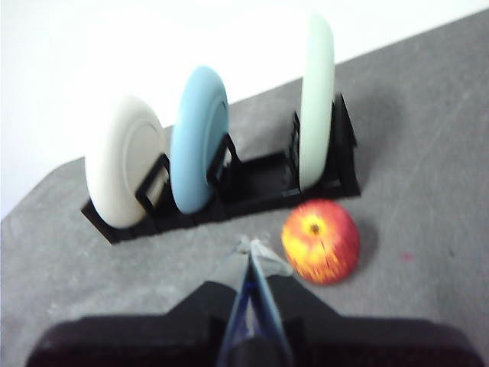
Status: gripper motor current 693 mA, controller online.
Query: Moving forward 8 centimetres along where it's aimed, does the hand stay short of the apple at (321,241)?
Result: Yes.
Query: How far should the hand move laterally to line up with the apple at (321,241) in cm?
Result: Right by 6.2 centimetres.
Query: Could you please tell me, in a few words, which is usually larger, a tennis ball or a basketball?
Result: A basketball is larger.
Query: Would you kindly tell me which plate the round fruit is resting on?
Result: The round fruit is not on a plate; it is sitting on the flat surface in front of the rack.
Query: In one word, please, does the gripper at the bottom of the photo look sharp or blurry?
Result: Blurry
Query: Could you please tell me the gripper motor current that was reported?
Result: The reported gripper motor current is 693 mA.
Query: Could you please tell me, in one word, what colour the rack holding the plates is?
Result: Black
Query: Along the tool's pointing axis, how far past the tip is the spot at (122,160) in cm?
Result: Approximately 33.1 centimetres.
